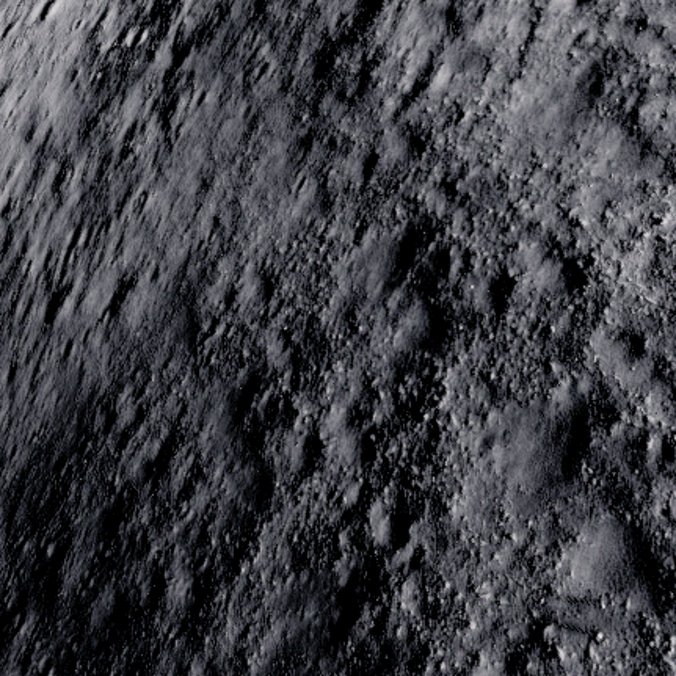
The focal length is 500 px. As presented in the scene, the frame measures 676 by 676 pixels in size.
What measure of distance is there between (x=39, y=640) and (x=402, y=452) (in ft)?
30.7

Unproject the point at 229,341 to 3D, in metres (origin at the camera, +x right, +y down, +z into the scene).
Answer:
(-2.27, 0.06, 10.52)

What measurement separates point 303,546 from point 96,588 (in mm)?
5291

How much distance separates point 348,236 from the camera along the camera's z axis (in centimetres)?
986

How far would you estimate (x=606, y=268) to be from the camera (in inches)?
285

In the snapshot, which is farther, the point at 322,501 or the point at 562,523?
the point at 322,501

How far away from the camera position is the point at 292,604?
26.2 feet

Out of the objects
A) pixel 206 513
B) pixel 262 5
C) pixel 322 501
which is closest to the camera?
pixel 322 501

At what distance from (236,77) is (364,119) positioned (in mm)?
5189

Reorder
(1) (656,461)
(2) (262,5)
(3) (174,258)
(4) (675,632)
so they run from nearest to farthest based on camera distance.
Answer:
(4) (675,632) → (1) (656,461) → (3) (174,258) → (2) (262,5)

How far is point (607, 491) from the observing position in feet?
20.8

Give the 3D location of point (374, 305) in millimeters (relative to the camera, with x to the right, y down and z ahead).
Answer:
(648, -601, 9033)

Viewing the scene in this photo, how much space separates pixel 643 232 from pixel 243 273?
7515 mm

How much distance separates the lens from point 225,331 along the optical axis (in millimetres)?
10699

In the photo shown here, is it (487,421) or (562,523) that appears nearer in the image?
(562,523)

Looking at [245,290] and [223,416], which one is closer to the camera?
[223,416]

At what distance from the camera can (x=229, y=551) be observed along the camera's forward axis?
895 cm

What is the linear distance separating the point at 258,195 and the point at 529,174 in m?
6.08

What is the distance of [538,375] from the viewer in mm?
7213

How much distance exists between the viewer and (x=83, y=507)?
1146 centimetres

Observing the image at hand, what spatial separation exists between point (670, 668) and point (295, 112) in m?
12.0

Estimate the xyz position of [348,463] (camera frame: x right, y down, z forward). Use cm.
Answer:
(18, 204, 827)

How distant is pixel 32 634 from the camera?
11.2 metres
